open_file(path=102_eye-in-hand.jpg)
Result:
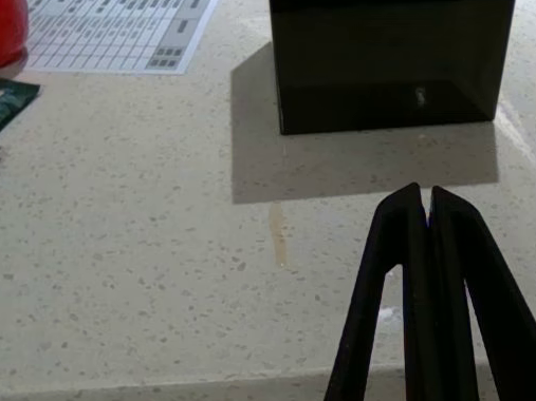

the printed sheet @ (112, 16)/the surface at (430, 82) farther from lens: The printed sheet @ (112, 16).
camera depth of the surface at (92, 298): 32.6 cm.
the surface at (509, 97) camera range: 43.8 cm.
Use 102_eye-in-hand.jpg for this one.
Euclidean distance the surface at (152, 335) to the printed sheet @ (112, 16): 33.9 cm.
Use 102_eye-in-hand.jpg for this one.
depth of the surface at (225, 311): 31.2 cm.
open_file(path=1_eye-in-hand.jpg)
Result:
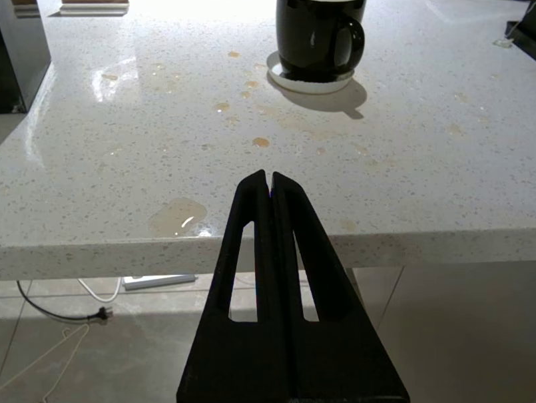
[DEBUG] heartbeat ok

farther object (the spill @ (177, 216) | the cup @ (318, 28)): The cup.
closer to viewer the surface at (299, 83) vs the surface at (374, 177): The surface at (374, 177).
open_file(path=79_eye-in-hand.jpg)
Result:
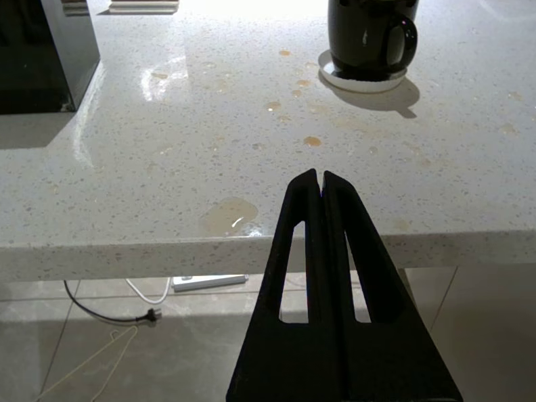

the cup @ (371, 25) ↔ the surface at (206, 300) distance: 102.2 cm.
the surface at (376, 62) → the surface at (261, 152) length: 17.0 cm.
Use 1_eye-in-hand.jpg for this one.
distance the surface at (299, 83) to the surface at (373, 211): 20.0 cm.
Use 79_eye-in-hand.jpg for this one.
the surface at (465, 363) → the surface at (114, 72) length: 87.0 cm.
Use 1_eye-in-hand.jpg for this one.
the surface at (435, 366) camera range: 86.9 cm.
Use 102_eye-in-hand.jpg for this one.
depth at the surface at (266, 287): 32.2 cm.
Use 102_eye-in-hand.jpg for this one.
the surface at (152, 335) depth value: 30.5 cm.
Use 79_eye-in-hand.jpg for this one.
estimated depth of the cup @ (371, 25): 43.8 cm.
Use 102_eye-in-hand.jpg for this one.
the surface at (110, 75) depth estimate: 49.3 cm.
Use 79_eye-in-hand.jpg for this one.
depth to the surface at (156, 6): 68.2 cm.
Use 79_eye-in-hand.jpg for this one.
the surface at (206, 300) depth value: 130.0 cm.
